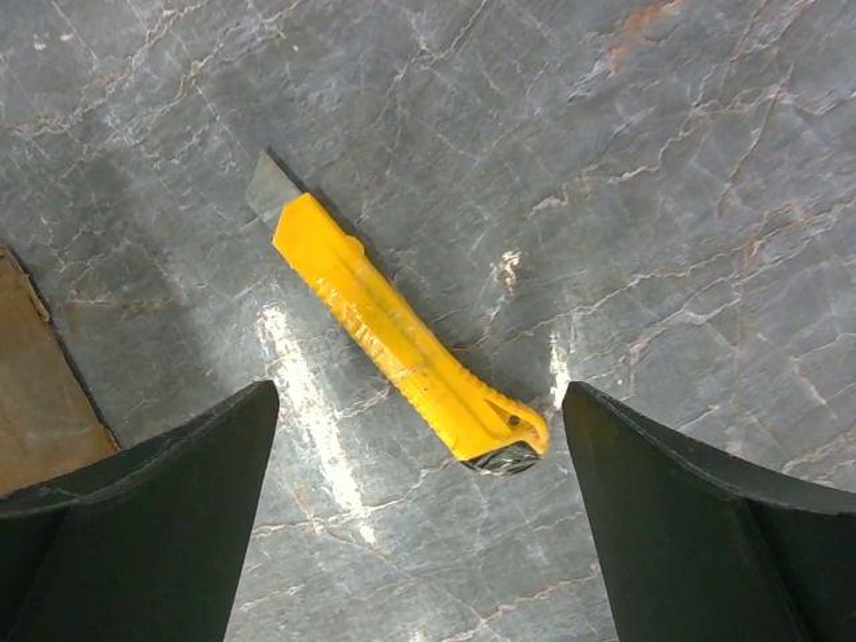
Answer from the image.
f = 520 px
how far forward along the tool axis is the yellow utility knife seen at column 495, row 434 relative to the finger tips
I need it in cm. 1.0 cm more.
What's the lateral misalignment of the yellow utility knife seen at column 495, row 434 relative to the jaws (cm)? Close to 2.7 cm to the right.
